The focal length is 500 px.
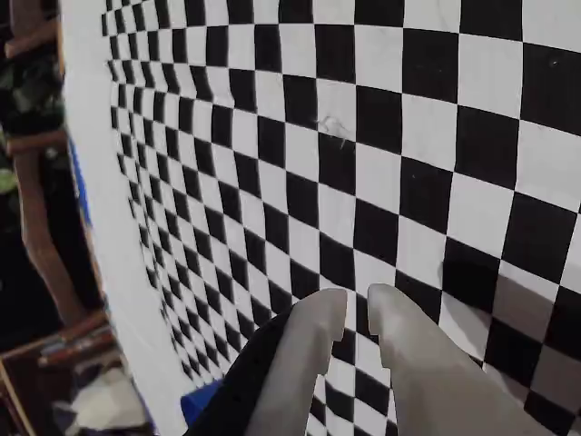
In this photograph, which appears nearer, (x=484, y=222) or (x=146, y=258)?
(x=484, y=222)

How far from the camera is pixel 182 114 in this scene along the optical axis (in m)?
0.26

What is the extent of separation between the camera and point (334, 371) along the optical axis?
0.724 feet

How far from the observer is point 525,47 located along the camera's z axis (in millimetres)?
108

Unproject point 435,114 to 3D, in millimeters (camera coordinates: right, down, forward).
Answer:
(31, -28, 137)

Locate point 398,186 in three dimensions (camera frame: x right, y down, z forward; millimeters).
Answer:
(23, -9, 156)

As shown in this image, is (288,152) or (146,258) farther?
(146,258)

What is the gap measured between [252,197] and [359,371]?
3.64 inches

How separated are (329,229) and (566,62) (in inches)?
4.45

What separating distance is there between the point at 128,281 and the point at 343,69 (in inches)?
16.01

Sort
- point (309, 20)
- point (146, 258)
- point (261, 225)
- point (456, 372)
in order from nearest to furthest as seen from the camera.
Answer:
point (456, 372)
point (309, 20)
point (261, 225)
point (146, 258)

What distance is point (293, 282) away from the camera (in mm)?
221

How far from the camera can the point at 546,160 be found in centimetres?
11.3

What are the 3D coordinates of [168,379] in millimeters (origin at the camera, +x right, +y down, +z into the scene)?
(-174, 181, 496)

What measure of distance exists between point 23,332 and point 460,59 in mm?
1306

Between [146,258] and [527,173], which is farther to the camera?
[146,258]

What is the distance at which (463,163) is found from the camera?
0.441 ft

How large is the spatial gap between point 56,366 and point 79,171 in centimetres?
102.2

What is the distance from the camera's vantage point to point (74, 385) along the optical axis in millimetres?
1253

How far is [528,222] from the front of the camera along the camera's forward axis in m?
0.12

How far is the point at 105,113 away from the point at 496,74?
0.36m

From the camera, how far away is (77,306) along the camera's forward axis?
75.0cm

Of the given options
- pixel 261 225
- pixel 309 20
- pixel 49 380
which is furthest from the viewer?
pixel 49 380
